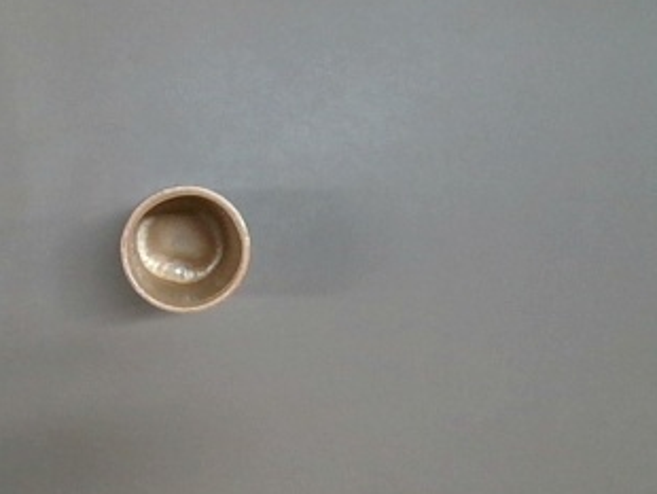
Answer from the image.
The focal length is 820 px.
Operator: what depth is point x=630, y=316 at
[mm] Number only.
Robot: 716
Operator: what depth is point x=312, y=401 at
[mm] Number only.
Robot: 667
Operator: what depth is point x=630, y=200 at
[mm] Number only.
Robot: 710
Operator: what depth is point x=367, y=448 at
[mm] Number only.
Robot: 678
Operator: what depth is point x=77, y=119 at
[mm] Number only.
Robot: 618
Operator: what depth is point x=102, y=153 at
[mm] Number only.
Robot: 623
